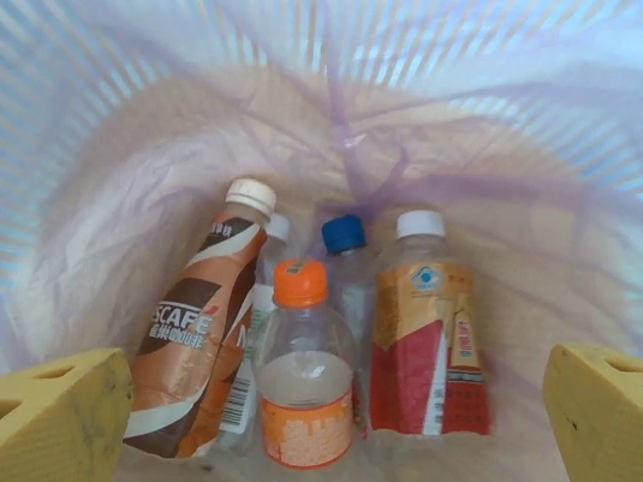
Query: Where would you grab the bin at (499, 66), its right or left side, to pull it in toward the middle of the image?
Result: Left
Query: Which side of the bin at (499, 66) do I nudge, right or left, so it ends up closer to the middle of the image?
Result: Right
